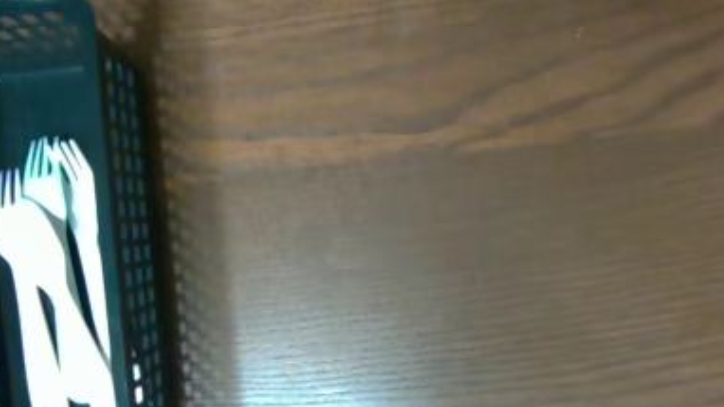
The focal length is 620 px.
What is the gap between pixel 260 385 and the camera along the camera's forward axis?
36.2cm

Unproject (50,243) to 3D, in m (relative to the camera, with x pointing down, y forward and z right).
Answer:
(0.023, 0.350, -0.179)

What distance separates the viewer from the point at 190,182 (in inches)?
14.44

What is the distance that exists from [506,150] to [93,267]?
0.247 meters

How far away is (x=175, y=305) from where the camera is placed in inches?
14.43

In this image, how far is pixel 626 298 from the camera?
1.132ft

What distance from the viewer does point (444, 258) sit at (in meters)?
0.354

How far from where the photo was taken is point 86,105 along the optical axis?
1.201 ft

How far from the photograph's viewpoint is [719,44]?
0.343 m

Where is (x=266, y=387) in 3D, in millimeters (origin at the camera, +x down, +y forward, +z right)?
(110, 361, -57)

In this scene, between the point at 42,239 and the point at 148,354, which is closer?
the point at 148,354

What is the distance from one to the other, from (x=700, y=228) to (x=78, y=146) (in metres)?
0.358

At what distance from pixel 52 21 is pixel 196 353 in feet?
0.643

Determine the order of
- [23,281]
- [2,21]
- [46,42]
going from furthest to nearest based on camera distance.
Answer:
[23,281], [46,42], [2,21]

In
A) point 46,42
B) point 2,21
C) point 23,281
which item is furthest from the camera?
point 23,281

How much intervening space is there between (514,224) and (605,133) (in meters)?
0.071

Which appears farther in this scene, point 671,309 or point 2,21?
point 671,309

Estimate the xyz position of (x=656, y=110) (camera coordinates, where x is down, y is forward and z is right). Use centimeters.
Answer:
(-5.1, 34.5, 16.4)

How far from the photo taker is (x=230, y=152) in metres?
0.365

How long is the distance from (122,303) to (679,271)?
29.7 centimetres

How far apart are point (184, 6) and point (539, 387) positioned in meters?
0.303

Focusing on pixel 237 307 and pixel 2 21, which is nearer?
pixel 2 21

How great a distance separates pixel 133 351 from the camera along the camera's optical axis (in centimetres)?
30.6
